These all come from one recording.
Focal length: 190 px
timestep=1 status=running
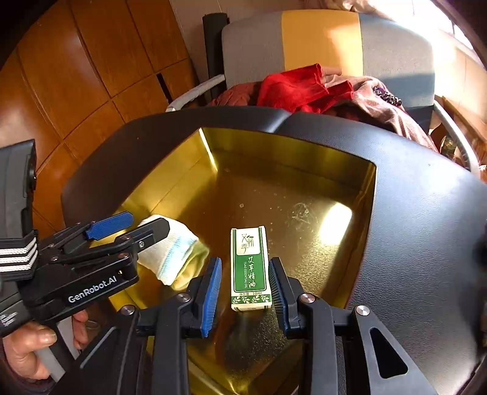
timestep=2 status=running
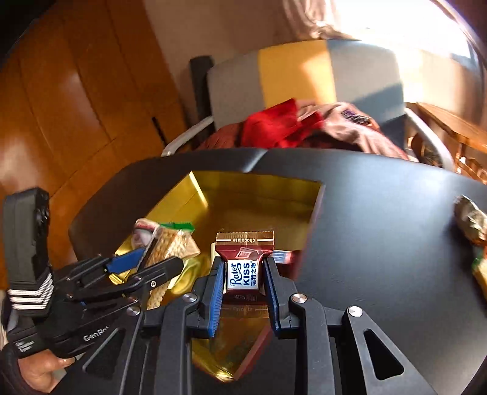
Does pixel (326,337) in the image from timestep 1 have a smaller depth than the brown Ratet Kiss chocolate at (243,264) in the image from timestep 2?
Yes
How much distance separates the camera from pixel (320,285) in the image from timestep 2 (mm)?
203 millimetres
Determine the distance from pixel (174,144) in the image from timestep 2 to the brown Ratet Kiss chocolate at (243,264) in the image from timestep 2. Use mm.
932 millimetres
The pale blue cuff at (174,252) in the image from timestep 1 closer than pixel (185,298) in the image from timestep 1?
No
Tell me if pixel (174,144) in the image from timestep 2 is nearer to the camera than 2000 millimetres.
Yes
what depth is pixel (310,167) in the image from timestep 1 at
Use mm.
236 millimetres
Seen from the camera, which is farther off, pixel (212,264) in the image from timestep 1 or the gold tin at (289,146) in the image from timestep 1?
The gold tin at (289,146) in the image from timestep 1
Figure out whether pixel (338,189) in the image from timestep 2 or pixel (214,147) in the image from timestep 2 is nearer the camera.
Pixel (338,189) in the image from timestep 2
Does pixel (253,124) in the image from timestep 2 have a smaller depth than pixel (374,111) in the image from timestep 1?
No
